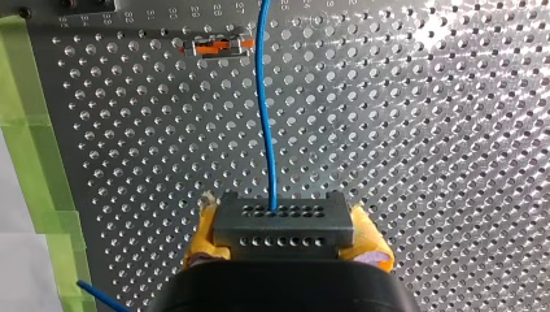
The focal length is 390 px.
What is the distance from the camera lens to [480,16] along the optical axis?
0.350 metres

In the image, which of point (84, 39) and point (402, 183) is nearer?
point (84, 39)

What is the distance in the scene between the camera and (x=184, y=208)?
0.413 meters

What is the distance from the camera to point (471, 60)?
363 millimetres

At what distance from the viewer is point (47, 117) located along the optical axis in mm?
381

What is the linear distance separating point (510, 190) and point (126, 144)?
395 mm

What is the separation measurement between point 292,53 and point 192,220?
0.658ft

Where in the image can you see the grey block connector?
[283,224]

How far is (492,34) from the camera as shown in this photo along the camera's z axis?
355mm

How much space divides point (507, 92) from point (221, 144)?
0.919ft

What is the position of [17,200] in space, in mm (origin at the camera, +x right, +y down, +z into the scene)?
(-272, 35, 411)

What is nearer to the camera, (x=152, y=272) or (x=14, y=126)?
(x=14, y=126)

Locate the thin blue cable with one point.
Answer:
(266, 117)

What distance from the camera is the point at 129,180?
405 millimetres

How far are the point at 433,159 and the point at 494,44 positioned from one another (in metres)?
0.117

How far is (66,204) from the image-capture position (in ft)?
1.353

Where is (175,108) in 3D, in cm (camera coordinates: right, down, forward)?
(-9.7, -5.6, 37.7)

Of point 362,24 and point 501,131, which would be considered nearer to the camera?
point 362,24

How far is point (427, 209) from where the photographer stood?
414mm
